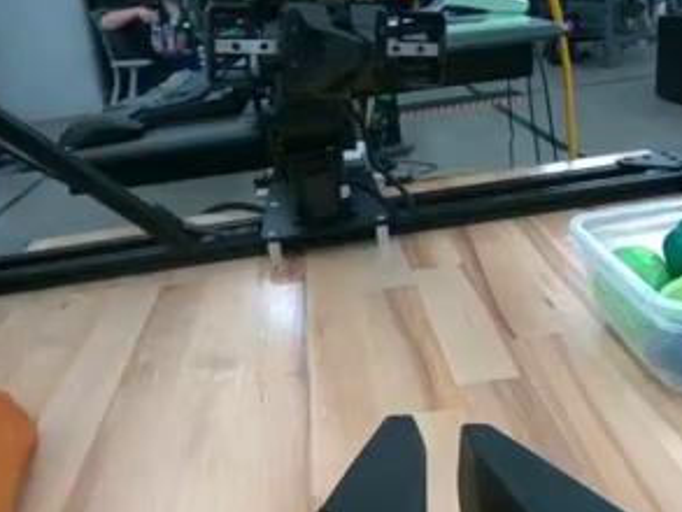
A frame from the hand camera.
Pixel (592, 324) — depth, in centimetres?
roughly 52.9 cm
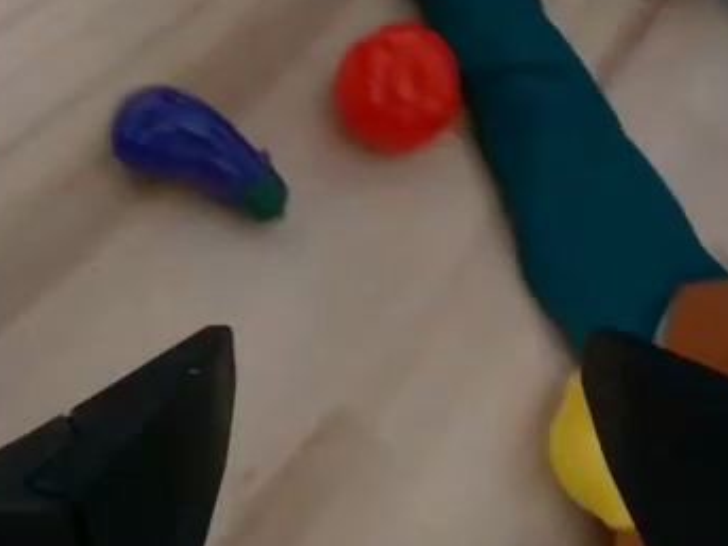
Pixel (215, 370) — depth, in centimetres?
roughly 9.3 cm
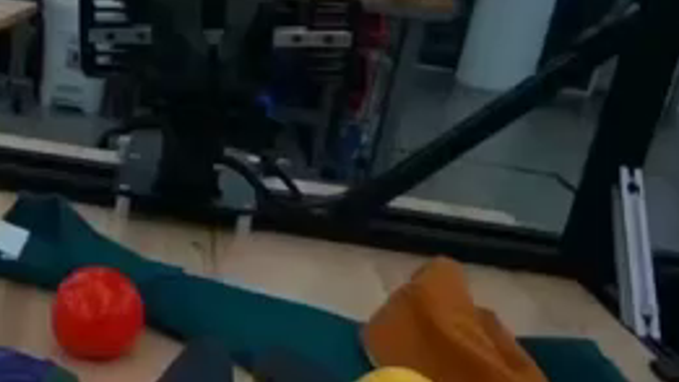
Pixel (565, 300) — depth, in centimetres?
roughly 76.9 cm
